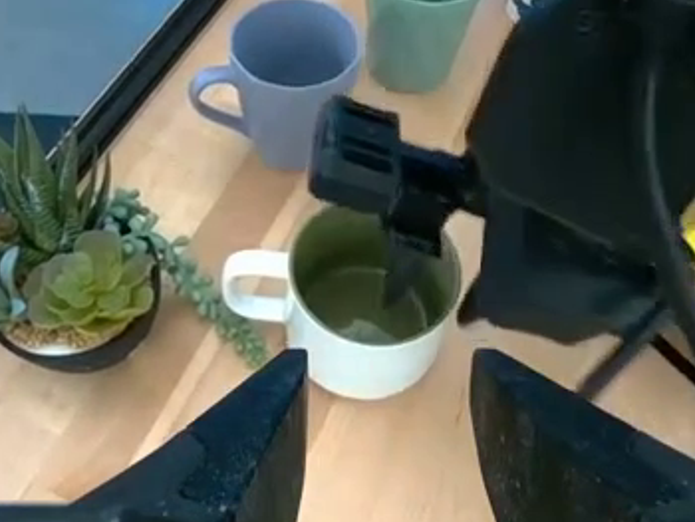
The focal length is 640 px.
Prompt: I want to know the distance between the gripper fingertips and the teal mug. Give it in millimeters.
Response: 402 mm

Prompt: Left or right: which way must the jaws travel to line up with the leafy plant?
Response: left

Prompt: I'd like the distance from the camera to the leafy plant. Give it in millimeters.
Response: 354 mm

